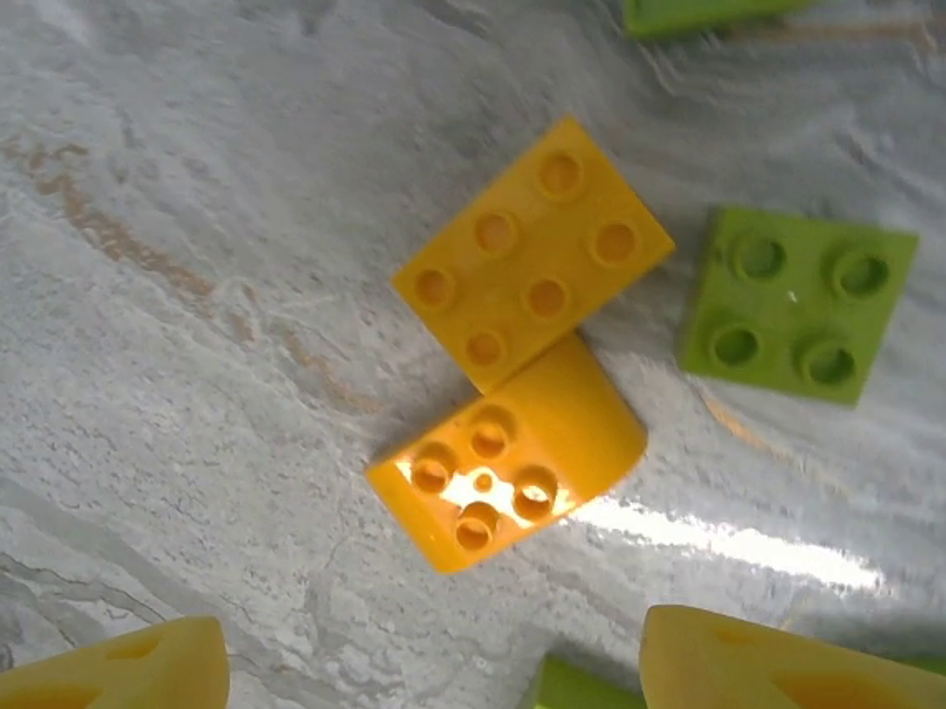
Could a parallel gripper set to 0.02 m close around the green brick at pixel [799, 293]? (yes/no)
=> No
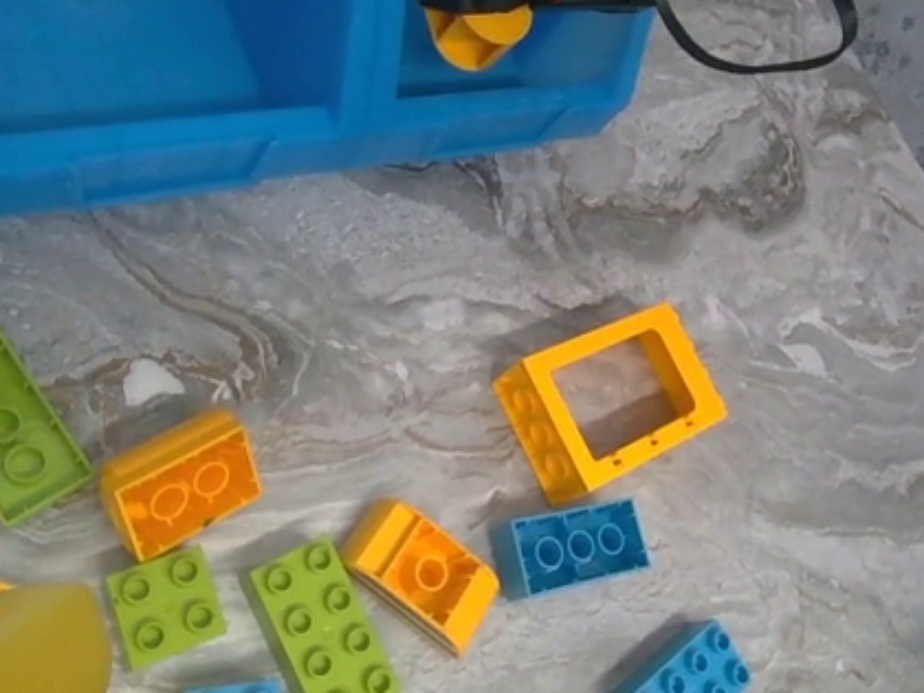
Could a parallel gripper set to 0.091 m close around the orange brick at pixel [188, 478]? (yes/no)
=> Yes
